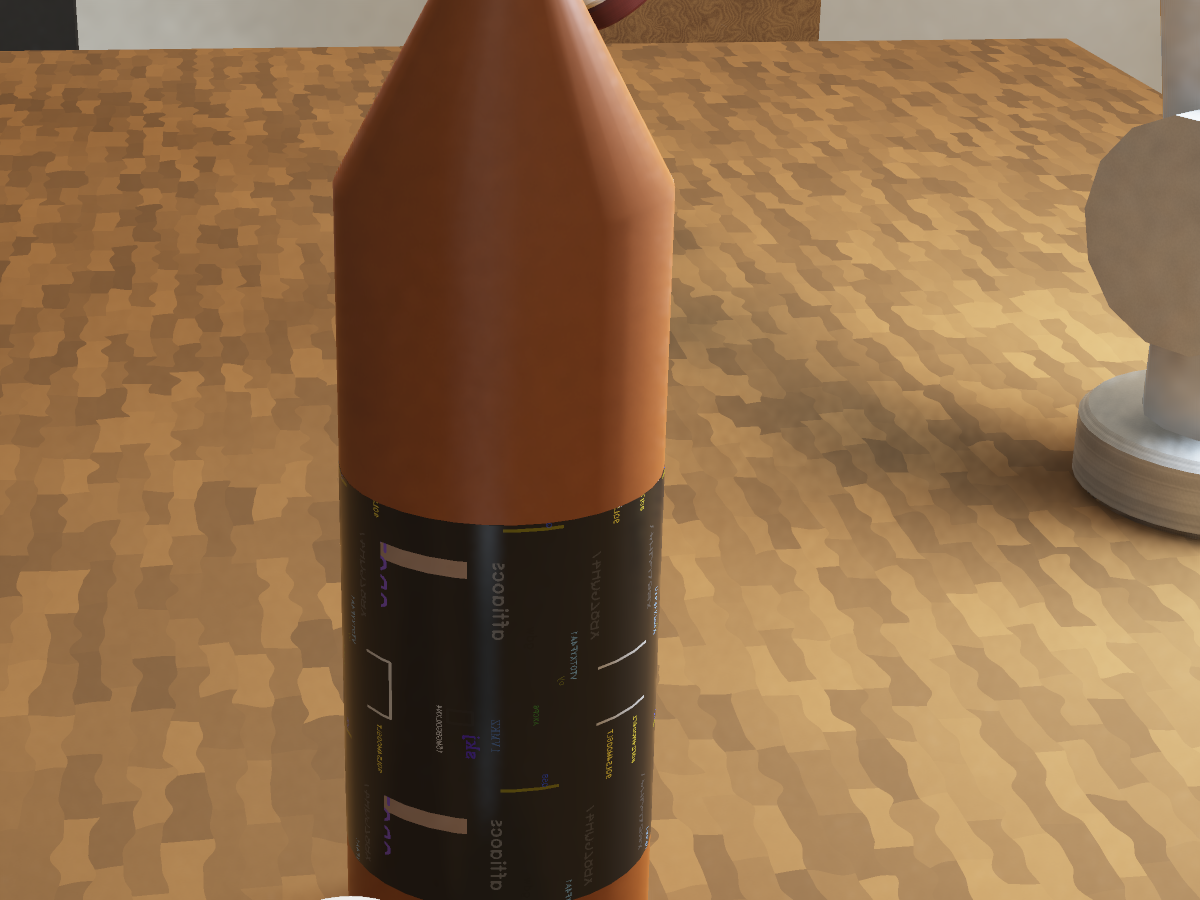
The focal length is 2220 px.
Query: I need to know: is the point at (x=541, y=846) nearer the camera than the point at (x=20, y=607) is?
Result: Yes
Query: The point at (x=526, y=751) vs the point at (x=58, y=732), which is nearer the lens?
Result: It's the point at (x=526, y=751).
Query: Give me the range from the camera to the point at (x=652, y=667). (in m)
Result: The camera is 0.612 m from the point at (x=652, y=667).
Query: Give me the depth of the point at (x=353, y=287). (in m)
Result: I'd say 0.558 m.
